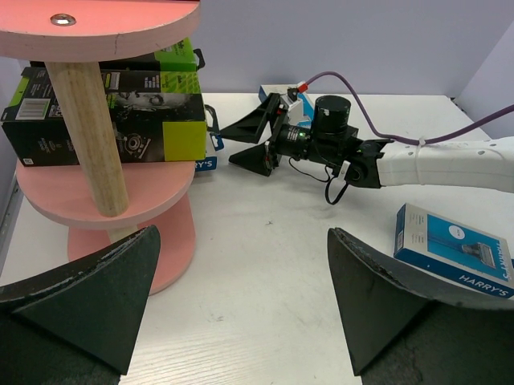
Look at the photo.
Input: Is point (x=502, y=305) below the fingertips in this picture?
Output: yes
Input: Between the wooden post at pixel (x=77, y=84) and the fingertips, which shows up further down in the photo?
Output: the fingertips
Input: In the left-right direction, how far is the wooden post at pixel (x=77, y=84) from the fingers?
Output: 10.4 cm left
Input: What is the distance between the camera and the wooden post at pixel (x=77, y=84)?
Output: 18.9 cm
